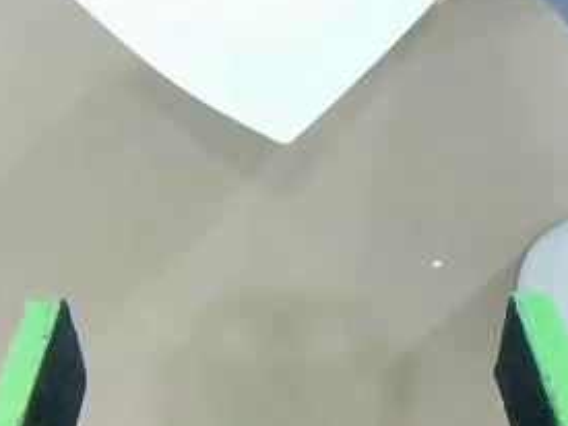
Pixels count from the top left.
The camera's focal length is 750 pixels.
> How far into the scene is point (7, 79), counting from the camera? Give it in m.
0.548m
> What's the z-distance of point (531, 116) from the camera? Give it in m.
0.544m
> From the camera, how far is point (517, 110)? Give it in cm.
54.5cm
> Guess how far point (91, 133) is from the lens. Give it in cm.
54.0cm
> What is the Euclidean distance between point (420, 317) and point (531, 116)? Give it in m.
0.174m
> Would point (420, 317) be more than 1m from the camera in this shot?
no
